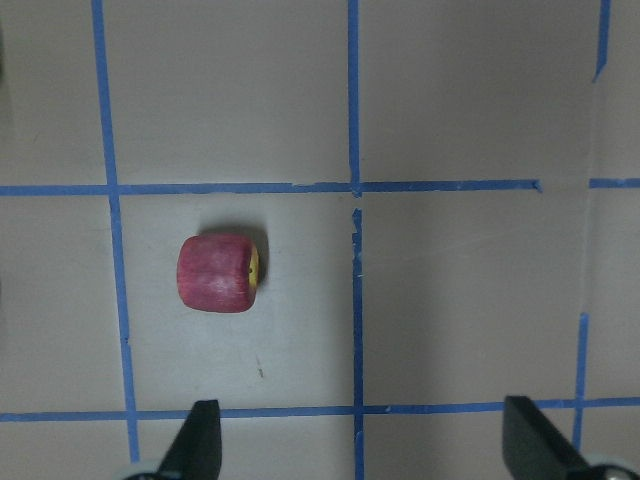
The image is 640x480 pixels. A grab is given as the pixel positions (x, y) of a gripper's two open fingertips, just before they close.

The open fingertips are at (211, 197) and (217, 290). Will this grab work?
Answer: No

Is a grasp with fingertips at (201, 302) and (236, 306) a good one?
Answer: No

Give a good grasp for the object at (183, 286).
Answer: [[173, 272], [267, 271]]

